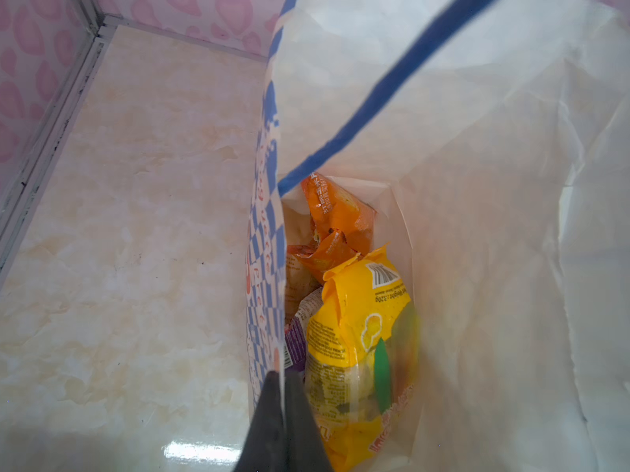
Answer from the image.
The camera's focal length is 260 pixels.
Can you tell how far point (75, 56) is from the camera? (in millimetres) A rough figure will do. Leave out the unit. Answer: 480
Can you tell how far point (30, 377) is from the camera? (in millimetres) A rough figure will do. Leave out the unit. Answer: 303
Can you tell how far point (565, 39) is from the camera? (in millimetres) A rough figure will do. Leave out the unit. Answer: 124
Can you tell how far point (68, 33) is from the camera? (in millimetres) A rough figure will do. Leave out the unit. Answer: 460
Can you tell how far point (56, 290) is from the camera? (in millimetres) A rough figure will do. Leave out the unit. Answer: 337
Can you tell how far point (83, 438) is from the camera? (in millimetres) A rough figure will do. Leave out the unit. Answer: 304
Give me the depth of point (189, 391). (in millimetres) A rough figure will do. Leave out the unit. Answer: 354
